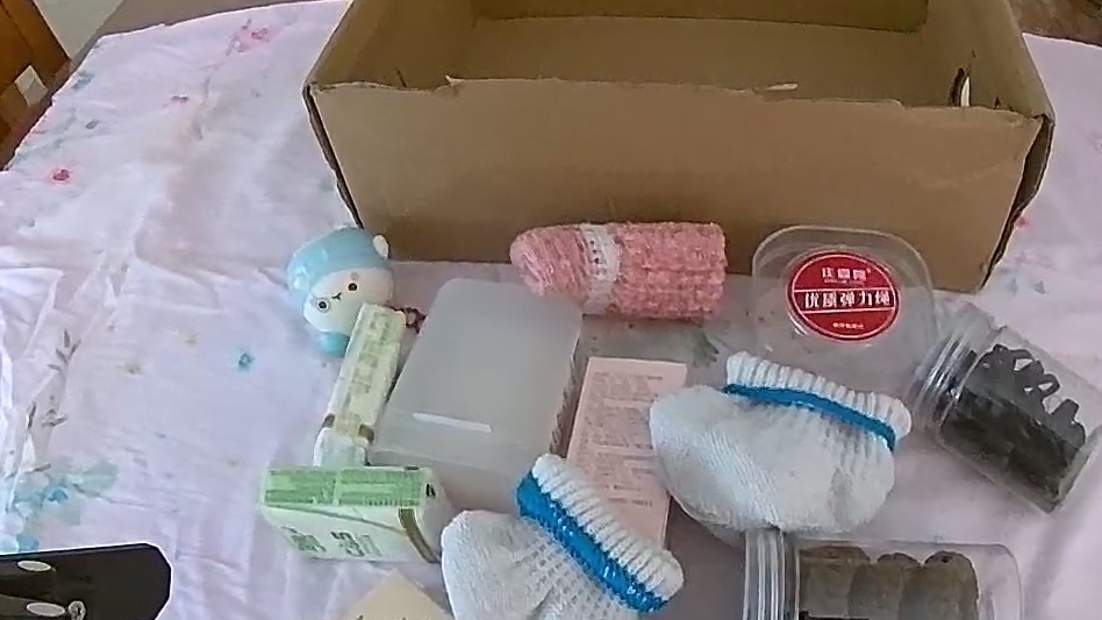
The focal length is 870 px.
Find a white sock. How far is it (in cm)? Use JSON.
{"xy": [556, 607], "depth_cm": 26.3}
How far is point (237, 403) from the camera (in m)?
0.367
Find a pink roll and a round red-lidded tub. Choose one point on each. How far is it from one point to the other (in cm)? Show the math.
Pink roll: at (620, 270), depth ~ 32.3 cm
Round red-lidded tub: at (846, 299), depth ~ 32.5 cm
Difference across the image ~ 8.8 cm
Depth difference = 32.5 - 32.3 = 0.2 cm
Straight-line distance = sqrt(difference across the image**2 + depth difference**2) = sqrt(8.8**2 + 0.2**2) = 8.8 cm
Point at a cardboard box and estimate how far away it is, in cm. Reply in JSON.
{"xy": [678, 165], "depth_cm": 32.3}
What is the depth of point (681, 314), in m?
0.345
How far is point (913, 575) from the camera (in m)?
0.271
